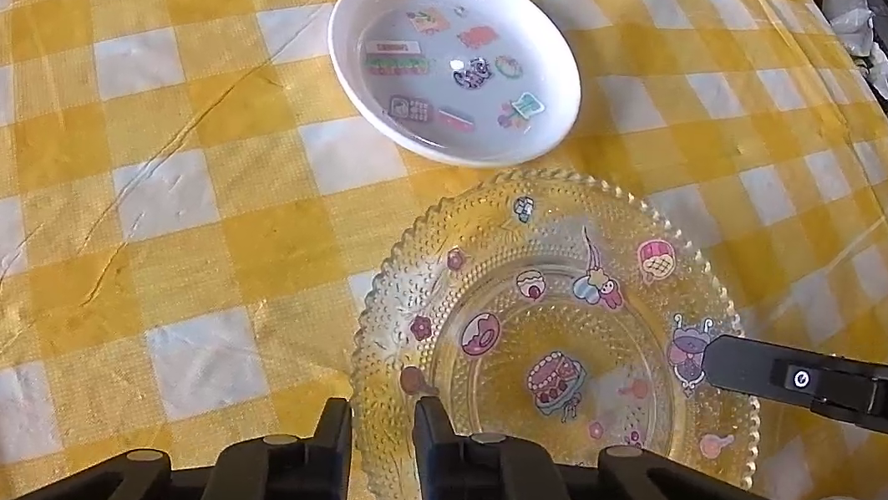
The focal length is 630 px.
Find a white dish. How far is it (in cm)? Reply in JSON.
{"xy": [454, 67], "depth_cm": 23.0}
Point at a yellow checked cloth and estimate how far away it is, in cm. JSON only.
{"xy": [55, 191], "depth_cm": 17.9}
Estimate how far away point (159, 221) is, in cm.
18.4
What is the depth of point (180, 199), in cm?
18.9
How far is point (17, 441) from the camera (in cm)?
15.1
